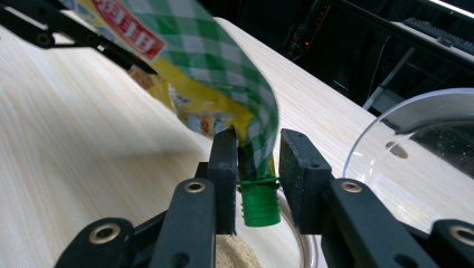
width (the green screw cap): 1.4 centimeters
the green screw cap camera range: 9.9 centimeters
